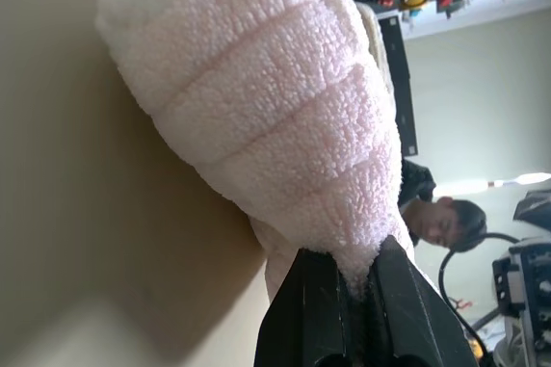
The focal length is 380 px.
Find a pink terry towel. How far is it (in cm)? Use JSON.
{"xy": [279, 98], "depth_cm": 6.1}
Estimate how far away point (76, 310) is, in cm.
7.0
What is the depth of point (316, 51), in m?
0.062
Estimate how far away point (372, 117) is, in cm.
6.8
